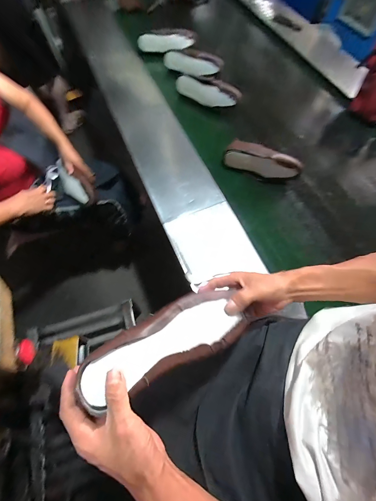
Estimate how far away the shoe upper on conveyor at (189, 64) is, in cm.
105.5
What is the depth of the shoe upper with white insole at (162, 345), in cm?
34.0
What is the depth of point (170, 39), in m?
1.09
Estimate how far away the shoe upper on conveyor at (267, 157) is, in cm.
81.2
